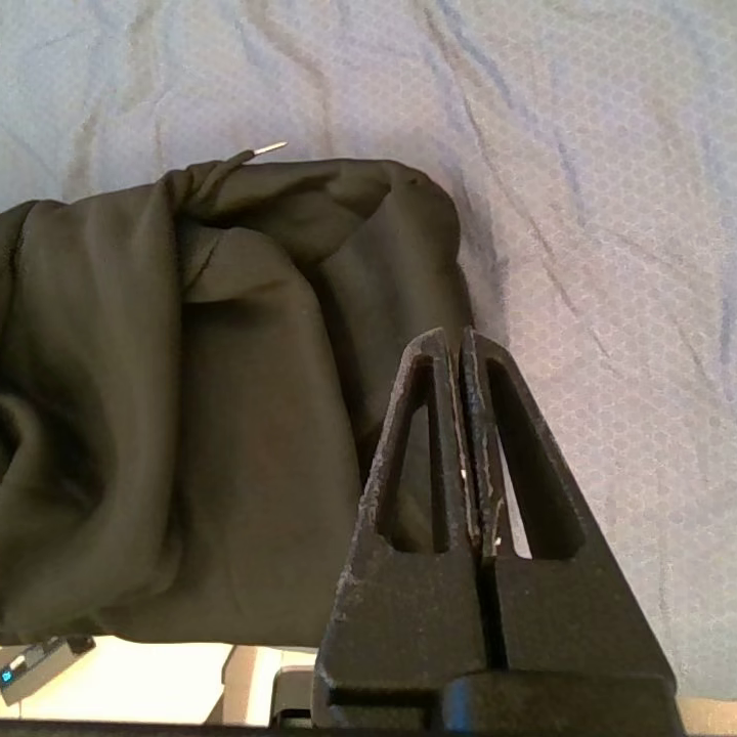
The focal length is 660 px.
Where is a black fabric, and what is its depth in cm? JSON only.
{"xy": [70, 385], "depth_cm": 39.1}
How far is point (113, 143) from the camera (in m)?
0.443
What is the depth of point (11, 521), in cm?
35.7
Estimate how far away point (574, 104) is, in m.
0.350
